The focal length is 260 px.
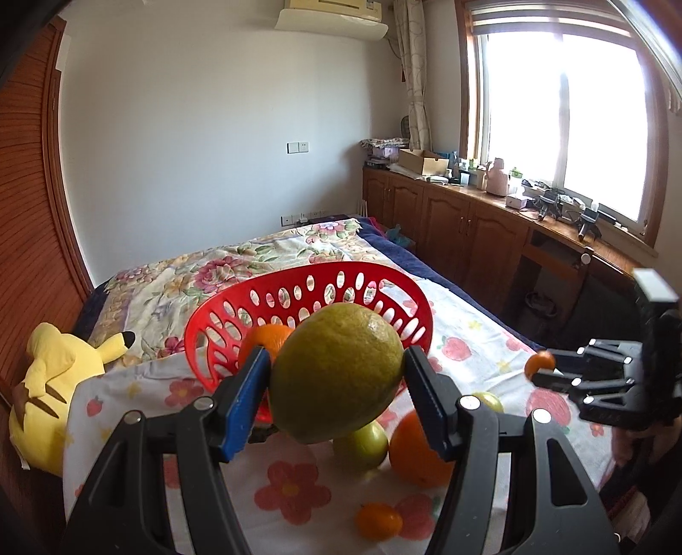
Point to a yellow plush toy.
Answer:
(56,384)

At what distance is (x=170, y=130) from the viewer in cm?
133.7

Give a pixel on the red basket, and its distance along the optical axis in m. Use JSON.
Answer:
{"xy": [367, 282], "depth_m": 0.338}

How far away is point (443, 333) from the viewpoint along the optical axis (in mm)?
364

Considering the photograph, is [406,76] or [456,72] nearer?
[456,72]

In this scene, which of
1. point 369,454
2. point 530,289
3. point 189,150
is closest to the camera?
point 369,454

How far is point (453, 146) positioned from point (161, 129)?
2160 millimetres

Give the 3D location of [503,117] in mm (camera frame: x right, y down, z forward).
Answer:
(1171, -1175, 1313)

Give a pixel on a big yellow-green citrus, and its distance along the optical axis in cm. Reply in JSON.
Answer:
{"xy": [337, 376], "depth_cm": 9.2}

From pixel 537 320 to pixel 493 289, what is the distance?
1.188 ft

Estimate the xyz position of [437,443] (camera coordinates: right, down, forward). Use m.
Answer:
(0.032, 0.052, 0.069)

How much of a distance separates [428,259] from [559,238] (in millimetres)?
967

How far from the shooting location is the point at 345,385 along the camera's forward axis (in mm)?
91

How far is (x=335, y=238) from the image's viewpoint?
1321mm

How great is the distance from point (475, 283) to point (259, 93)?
196.8 cm

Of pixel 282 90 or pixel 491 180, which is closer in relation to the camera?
pixel 491 180

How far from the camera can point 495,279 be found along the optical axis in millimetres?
1259

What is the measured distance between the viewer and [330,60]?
5.042 feet

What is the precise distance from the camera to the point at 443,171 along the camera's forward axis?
5.281ft

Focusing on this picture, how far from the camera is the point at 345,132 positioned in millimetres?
1932
